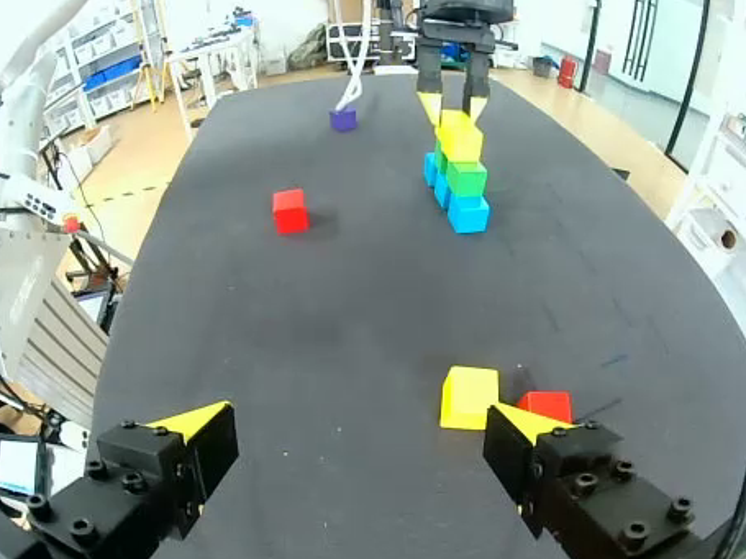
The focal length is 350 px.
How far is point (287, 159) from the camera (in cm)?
43.2
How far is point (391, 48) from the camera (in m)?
2.224
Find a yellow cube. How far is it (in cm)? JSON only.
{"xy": [469, 389], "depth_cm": 19.3}
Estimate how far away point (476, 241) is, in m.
0.322
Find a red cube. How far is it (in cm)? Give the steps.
Position in the image: (287, 204)
Opposite edges: (285, 191), (294, 233)
Size in the image = √((294 − 285)² + (233 − 191)²) = 43 px
Physical size ≈ 4.2 cm
Depth = focal length × physical size / size in the image = 350 × 4.2 / 43 = 34.2 cm
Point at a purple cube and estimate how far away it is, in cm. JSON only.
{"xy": [341, 118], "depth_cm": 47.5}
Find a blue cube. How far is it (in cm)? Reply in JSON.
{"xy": [469, 212], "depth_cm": 31.4}
